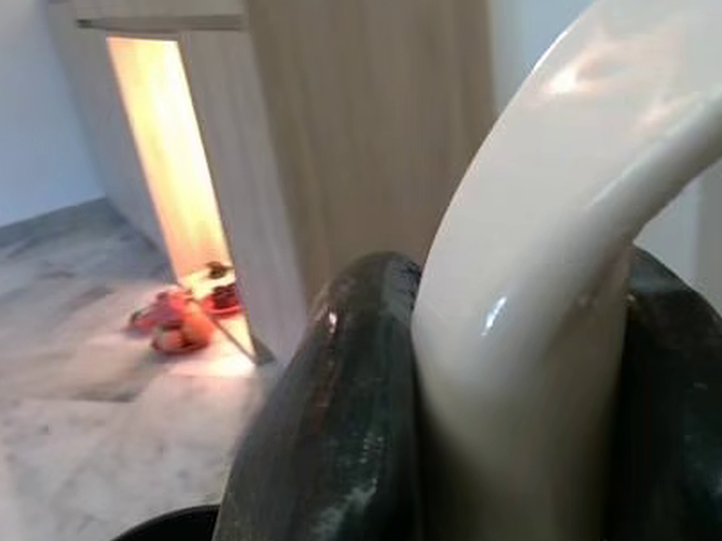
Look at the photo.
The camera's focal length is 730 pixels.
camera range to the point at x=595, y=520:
3 inches.
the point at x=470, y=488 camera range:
3 inches.
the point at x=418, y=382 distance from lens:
3 inches.
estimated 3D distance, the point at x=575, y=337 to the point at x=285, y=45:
43 inches.
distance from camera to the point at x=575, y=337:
2 inches.
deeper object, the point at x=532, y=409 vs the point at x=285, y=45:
The point at x=285, y=45.
